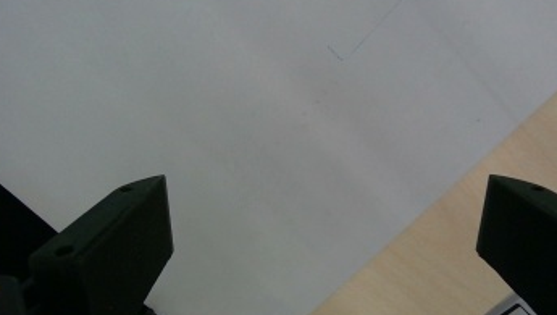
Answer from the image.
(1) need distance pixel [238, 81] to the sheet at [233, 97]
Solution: About 13 mm.
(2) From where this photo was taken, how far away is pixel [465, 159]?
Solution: About 263 mm.
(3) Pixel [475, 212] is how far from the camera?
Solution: About 270 mm.
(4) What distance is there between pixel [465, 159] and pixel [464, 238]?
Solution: About 65 mm.
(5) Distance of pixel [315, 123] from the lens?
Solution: About 267 mm.
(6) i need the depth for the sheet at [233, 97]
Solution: About 268 mm.
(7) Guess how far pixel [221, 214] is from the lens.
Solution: About 282 mm.
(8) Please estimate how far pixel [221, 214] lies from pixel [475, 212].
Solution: About 202 mm.
